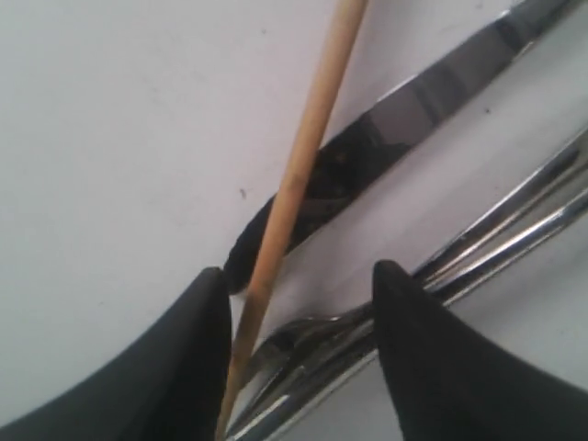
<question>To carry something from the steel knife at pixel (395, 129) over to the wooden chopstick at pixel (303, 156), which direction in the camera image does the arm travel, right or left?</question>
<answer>left</answer>
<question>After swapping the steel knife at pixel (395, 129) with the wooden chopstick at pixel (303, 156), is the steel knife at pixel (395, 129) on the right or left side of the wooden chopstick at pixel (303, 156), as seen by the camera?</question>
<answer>left</answer>
